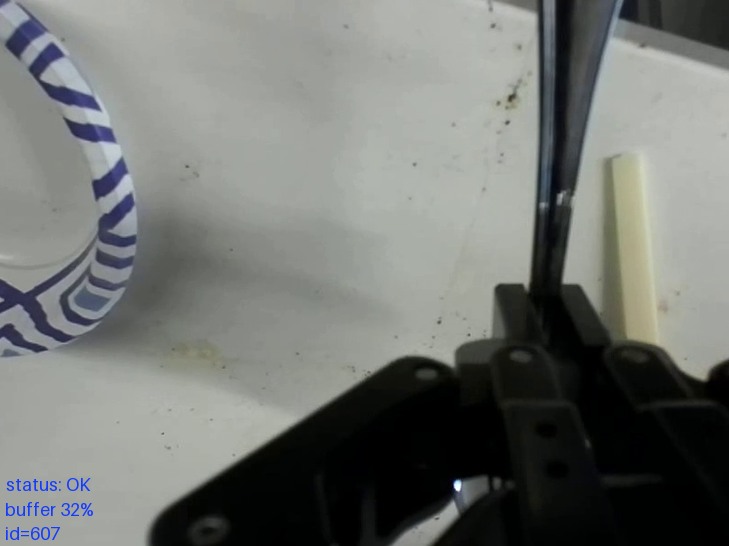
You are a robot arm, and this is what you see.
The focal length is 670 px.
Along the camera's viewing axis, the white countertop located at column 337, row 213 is 0.25 meters out.
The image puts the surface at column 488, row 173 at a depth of 0.23 meters.
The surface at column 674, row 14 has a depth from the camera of 0.51 meters.
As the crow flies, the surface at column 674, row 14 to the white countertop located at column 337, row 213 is 0.41 meters.
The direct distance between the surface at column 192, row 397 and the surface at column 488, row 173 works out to 0.17 meters.
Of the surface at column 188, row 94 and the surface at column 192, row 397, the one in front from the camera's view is the surface at column 188, row 94.
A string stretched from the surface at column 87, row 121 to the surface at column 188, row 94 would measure 0.04 meters.
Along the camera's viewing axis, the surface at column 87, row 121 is 0.21 meters out.
